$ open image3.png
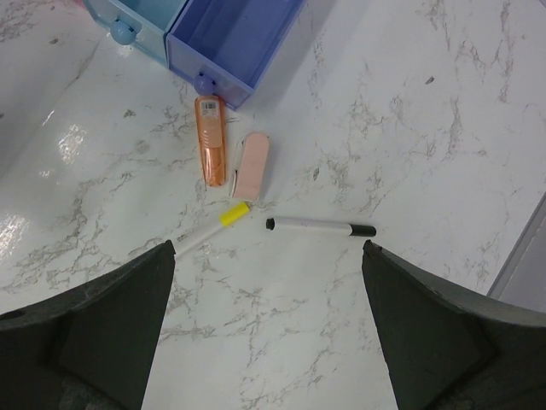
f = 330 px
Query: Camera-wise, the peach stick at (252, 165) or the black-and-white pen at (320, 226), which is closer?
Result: The peach stick.
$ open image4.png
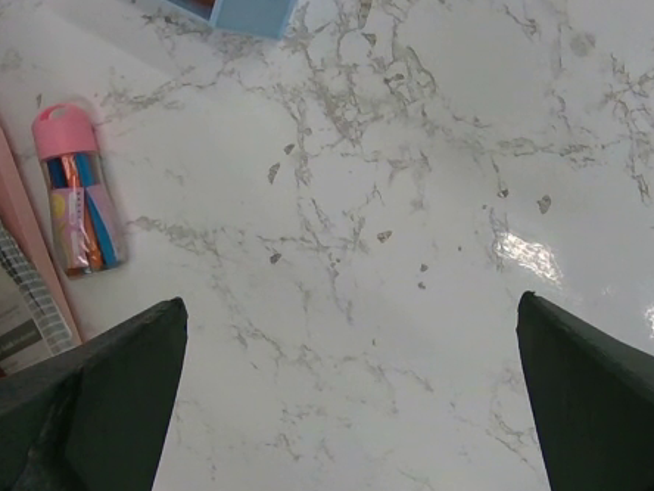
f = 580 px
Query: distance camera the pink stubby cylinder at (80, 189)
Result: Roughly 44.2 cm.
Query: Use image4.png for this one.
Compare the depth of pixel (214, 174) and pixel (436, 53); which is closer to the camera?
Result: Pixel (436, 53).
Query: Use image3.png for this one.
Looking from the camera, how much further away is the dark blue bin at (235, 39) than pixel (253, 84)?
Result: Roughly 4.9 cm.
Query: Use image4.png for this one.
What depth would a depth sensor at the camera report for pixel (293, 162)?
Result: Roughly 40.3 cm.
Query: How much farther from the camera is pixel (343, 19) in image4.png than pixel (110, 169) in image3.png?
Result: 6.5 cm.
